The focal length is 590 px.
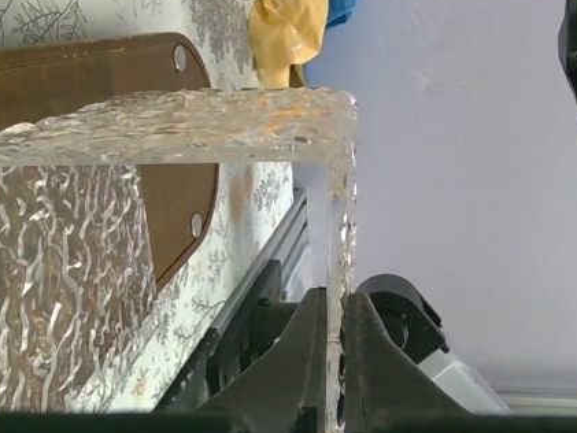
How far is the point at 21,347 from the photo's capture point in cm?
14.9

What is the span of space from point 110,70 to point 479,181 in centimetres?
60.7

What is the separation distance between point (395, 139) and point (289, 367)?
66.8 cm

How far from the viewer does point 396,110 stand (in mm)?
724

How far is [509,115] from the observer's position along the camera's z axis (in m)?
0.704

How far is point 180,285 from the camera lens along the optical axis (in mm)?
350

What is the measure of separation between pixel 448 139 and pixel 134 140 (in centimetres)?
64.8

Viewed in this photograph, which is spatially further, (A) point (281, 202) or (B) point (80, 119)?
(A) point (281, 202)

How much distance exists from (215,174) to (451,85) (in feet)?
1.546

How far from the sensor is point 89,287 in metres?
0.183

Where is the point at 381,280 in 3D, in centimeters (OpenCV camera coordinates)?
(7.6, 5.1, 46.8)

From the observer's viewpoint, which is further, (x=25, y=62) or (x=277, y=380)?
(x=25, y=62)

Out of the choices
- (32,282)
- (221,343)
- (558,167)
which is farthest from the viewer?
(558,167)

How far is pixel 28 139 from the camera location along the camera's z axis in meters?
0.134

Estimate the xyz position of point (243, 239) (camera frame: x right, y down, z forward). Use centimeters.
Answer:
(-3.5, 1.9, 48.5)

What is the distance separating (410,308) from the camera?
1.415 ft

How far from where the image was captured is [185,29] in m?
0.355

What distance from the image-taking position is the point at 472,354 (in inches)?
31.75

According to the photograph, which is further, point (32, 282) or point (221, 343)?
point (221, 343)

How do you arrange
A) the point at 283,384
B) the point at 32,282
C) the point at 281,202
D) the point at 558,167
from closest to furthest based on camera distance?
the point at 283,384 < the point at 32,282 < the point at 281,202 < the point at 558,167

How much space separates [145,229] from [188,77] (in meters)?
0.087

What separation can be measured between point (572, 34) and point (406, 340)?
0.768 ft

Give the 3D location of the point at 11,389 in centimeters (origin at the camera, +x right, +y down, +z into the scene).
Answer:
(-6.5, 4.1, 14.5)
